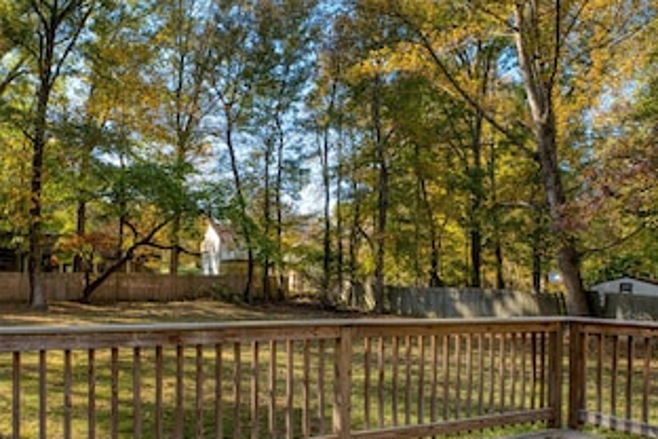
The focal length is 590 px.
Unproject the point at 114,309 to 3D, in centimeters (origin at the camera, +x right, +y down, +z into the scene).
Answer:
(-687, 288, 1799)

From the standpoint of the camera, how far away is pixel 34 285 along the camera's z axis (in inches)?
629

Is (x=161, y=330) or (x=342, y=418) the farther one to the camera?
(x=342, y=418)

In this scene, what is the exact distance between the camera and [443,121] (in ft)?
69.1

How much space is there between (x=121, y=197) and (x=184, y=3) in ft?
26.0

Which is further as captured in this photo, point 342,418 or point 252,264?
point 252,264

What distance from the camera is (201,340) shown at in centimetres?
342

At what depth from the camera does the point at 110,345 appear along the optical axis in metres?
3.17

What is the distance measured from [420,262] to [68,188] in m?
14.2

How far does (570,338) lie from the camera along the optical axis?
5.18 meters

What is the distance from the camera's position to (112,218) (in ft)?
66.5

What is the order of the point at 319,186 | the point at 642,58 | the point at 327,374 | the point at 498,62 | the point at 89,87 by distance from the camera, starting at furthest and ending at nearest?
the point at 319,186 > the point at 498,62 > the point at 89,87 > the point at 642,58 > the point at 327,374

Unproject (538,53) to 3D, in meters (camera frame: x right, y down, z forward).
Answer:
(3.86, -3.02, 12.16)

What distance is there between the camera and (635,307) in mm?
15302

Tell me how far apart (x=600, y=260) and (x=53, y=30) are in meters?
19.3

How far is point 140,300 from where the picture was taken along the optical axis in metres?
22.1

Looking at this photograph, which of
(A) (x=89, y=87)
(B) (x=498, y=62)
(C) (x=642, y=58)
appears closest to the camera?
(C) (x=642, y=58)

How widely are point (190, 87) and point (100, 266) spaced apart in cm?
870

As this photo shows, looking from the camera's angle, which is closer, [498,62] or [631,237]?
[631,237]

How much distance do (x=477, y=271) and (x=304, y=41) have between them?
398 inches

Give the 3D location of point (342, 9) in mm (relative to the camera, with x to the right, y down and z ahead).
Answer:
(282, -6354, 19453)

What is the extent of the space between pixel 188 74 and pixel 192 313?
956 cm

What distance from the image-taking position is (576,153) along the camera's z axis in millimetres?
17033
